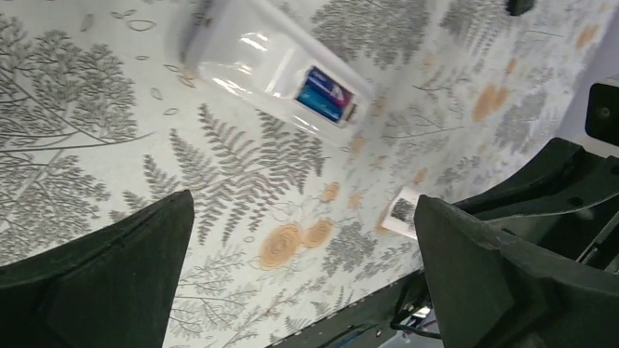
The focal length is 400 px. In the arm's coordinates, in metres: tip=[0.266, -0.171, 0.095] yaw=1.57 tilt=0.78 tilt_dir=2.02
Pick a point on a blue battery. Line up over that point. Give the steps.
Blue battery: pixel (312, 100)
Spot straight below the gripper: (190, 123)
Gap right in the picture ≈ 0.065 m
Gap up in the picture ≈ 0.000 m
Picture right, in the arm's axes = (cos(yaw), sin(yaw)) = (cos(1.57), sin(1.57)) = (0.001, 1.000)
Picture up, in the arm's axes = (-sin(yaw), cos(yaw)) = (-1.000, 0.001)
Move = gap right · picture right + gap up · picture up = 0.065 · (0.001, 1.000) + 0.000 · (-1.000, 0.001) = (0.000, 0.065) m
New position = tip + move = (0.266, -0.171) + (0.000, 0.065) = (0.266, -0.106) m
Length of the move = √(0.000² + 0.065²) = 0.065 m
Already lined up (within 0.02 m)? 0.065 ≥ 0.02, so no
